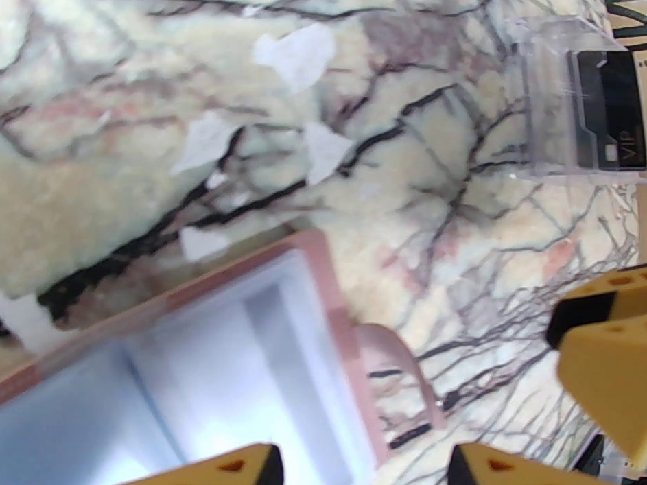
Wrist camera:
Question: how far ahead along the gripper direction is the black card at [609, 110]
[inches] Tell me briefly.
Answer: Roughly 8.6 inches ahead of the tips.

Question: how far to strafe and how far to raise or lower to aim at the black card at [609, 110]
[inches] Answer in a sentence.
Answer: It needs 7.2 inches to the right and 1.4 inches up.

